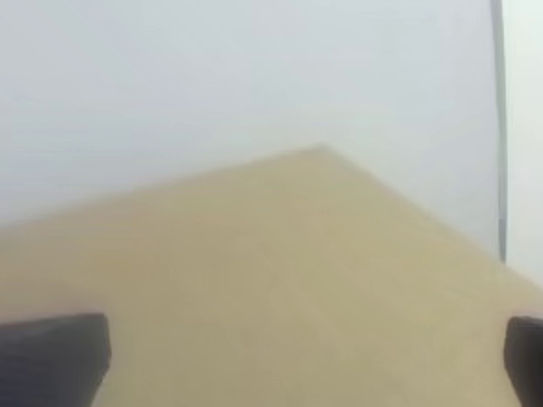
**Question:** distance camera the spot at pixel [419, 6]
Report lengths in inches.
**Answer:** 28.1 inches

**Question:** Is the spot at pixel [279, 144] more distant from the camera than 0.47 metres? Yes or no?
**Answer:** yes

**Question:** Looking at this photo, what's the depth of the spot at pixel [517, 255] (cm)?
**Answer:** 90.2 centimetres

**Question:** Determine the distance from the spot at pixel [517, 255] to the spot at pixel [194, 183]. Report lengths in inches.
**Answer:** 22.0 inches

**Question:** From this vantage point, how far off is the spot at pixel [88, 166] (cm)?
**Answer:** 65.4 centimetres

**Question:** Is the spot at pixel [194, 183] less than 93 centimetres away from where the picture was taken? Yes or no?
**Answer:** yes

